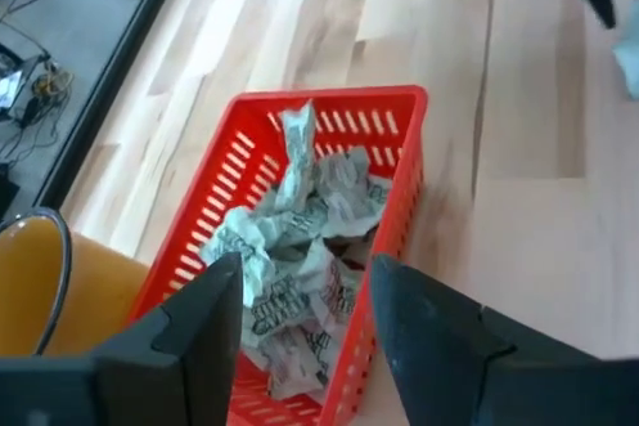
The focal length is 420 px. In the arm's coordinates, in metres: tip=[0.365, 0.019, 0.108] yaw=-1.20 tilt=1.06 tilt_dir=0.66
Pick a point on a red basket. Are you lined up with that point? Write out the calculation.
Red basket: pixel (370, 117)
Where the gripper would land if lowered straight down: (360, 325)
Offset right in the picture ≈ 0.015 m
Offset up in the picture ≈ 0.100 m
Picture right, in the arm's axes = (cos(yaw), sin(yaw)) = (cos(-1.20), sin(-1.20)) = (0.362, -0.932)
Picture up, in the arm's axes = (-sin(yaw), cos(yaw)) = (0.932, 0.362)
Move = offset right × picture right + offset up × picture up = 0.015 × (0.362, -0.932) + 0.100 × (0.932, 0.362) = (0.099, 0.022) m
New position = tip + move = (0.365, 0.019) + (0.099, 0.022) = (0.464, 0.041) m
Length of the move = √(0.099² + 0.022²) = 0.101 m
Lined up (within 0.02 m)? 0.101 ≥ 0.02, so no
